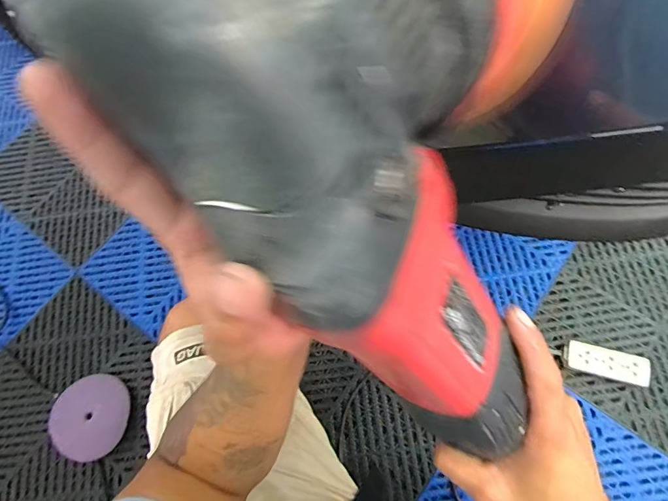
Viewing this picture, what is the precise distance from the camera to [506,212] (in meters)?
0.364

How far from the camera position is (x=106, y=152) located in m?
0.132

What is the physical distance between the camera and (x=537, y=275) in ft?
2.698

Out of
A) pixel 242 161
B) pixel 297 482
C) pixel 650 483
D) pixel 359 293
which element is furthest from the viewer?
pixel 650 483

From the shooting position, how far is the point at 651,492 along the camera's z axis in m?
0.691

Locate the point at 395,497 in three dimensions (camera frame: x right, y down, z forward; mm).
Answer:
(106, 427, 718)

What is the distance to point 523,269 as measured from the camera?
828mm

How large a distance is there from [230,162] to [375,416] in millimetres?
739

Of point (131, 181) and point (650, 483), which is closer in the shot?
point (131, 181)

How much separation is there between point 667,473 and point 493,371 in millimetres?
761

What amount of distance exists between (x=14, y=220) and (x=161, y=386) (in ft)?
2.513

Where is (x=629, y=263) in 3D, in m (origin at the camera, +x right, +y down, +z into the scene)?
(0.587, 0.025, 0.826)

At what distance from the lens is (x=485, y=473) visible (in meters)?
0.253

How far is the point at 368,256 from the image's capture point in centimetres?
12.7

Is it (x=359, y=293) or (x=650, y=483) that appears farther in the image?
(x=650, y=483)

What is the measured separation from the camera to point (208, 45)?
0.301 ft

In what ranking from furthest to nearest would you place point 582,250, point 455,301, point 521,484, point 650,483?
1. point 582,250
2. point 650,483
3. point 521,484
4. point 455,301

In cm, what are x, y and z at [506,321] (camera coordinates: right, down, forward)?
(9.1, 3.7, 22.0)

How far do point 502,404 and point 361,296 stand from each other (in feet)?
0.436

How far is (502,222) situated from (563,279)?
1.800ft

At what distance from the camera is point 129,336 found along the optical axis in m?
0.855

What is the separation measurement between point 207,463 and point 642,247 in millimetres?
893

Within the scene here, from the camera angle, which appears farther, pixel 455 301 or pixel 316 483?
pixel 316 483
